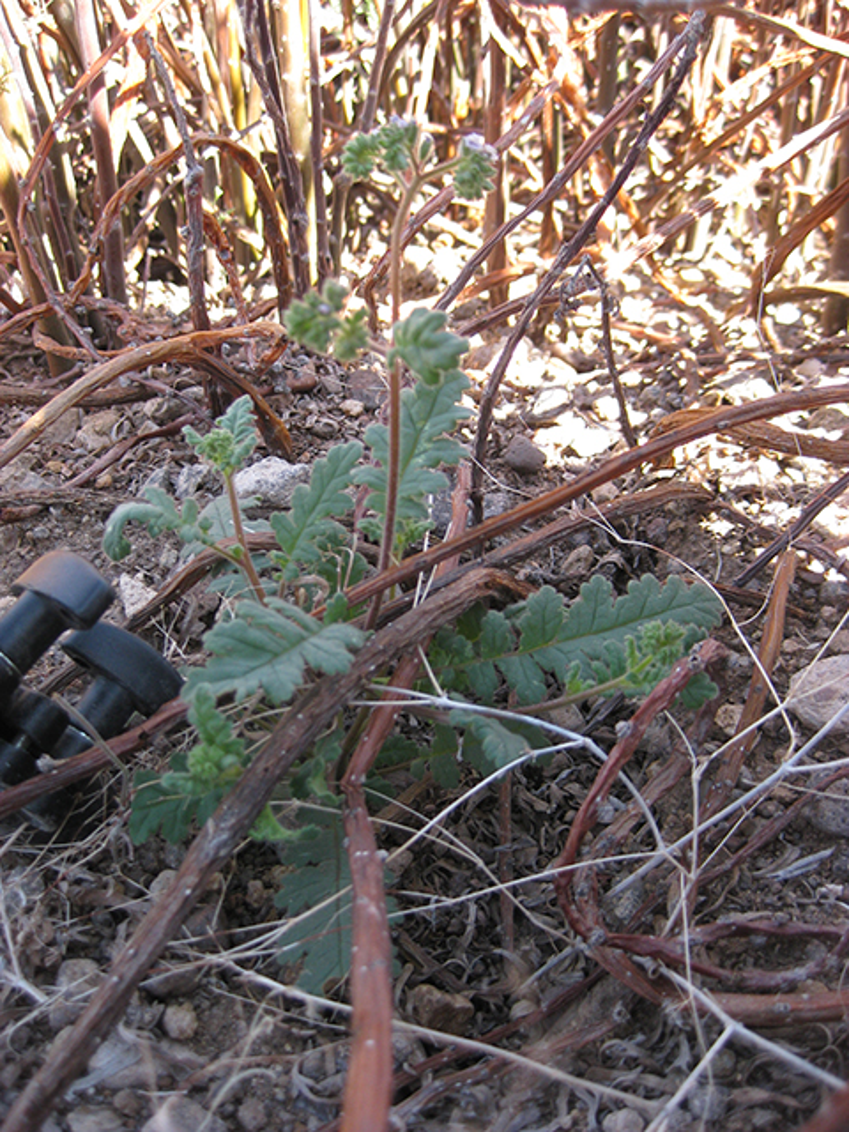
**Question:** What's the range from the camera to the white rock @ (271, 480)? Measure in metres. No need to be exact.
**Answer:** Maybe 0.53 m.

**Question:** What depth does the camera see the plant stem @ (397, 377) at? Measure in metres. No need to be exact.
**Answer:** Close to 0.36 m.

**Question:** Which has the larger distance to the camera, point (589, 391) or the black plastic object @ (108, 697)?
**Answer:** Point (589, 391), I'd say.

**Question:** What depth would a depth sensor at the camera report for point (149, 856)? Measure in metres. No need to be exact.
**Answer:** 0.42 m.

